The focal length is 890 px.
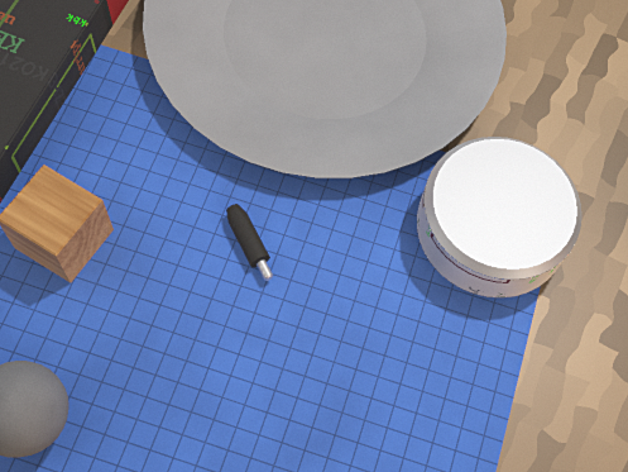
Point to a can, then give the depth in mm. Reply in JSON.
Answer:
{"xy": [498, 217], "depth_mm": 464}

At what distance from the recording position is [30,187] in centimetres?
45.6

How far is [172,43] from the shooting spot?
525 millimetres

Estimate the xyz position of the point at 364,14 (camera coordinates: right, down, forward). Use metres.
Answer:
(0.031, -0.137, 0.554)

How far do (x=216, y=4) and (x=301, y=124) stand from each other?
0.325ft

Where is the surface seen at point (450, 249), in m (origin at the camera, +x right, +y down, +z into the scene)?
(0.071, 0.007, 0.458)

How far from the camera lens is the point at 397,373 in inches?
18.19

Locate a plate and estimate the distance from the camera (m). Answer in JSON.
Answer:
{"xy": [326, 55], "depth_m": 0.540}

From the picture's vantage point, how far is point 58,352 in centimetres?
45.9

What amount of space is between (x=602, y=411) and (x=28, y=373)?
0.944 feet

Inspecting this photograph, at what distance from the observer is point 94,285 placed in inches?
18.70

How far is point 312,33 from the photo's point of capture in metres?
0.546

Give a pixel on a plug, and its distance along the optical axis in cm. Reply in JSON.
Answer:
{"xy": [249, 239], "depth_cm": 47.8}

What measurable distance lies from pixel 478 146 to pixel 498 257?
0.217ft

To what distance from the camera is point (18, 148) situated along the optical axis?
48.9 centimetres

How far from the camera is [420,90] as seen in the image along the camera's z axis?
529mm

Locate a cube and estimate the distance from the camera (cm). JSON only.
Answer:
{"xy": [56, 223], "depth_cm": 44.8}

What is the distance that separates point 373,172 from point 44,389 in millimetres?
206
